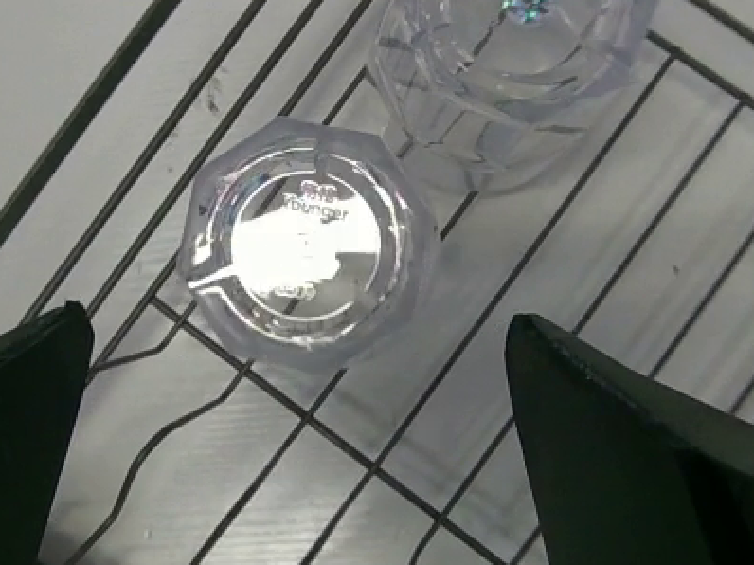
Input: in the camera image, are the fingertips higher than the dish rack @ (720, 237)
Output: No.
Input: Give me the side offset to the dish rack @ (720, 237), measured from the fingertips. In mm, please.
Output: I'd say 160 mm to the right.
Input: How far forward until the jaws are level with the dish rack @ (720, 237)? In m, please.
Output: 0.105 m or so.
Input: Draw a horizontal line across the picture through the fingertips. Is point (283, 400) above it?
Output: No.
